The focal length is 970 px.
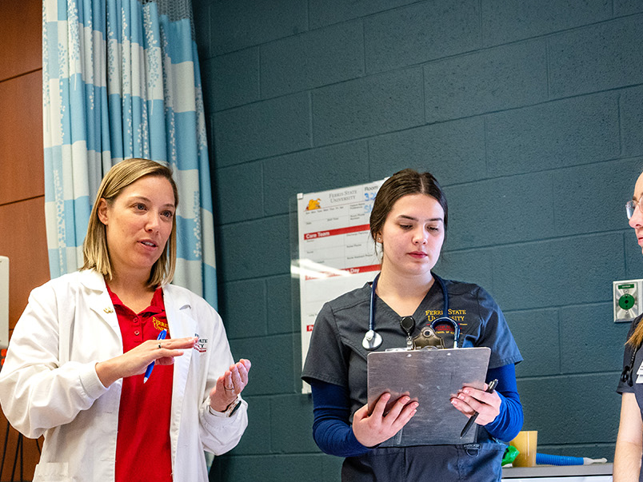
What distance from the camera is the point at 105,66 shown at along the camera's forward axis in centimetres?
357

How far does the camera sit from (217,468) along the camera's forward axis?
3690 millimetres

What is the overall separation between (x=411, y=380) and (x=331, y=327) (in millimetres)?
404

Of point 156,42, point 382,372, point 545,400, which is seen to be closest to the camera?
point 382,372

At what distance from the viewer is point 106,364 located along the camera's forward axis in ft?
6.38

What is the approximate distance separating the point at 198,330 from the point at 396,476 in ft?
1.87

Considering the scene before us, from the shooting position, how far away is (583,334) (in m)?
3.06

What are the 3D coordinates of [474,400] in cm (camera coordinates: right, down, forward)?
(32, 33, 204)

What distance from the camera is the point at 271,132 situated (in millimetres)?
3770

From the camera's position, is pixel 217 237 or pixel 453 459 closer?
pixel 453 459

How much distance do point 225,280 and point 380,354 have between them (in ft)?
6.37

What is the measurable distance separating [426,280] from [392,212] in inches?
7.3

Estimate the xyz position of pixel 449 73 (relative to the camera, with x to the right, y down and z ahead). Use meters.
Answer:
(0.44, -0.58, 3.41)

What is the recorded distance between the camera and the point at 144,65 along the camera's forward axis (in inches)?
146

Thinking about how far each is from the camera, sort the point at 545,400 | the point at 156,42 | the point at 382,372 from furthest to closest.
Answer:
the point at 156,42, the point at 545,400, the point at 382,372

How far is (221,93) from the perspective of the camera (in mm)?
3922

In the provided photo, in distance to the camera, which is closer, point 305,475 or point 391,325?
point 391,325

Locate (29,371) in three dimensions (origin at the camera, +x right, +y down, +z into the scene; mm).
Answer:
(-617, 275, 2024)

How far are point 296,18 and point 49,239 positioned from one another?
4.17 feet

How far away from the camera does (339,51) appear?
3662 millimetres

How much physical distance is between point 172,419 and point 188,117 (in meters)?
1.89

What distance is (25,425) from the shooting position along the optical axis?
202cm

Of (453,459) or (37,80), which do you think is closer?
(453,459)
